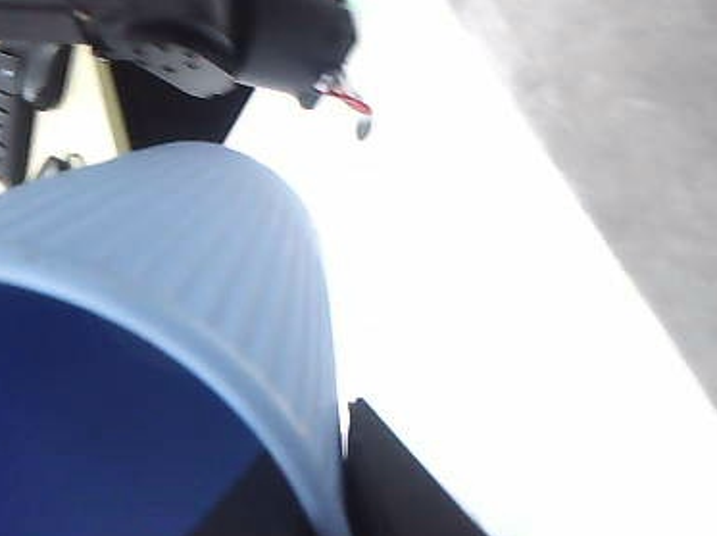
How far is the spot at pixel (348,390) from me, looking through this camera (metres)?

0.445 metres

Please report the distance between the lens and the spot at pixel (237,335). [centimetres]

8.9 centimetres

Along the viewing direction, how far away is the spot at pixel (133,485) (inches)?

6.3 inches

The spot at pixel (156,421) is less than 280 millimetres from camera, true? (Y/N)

Y

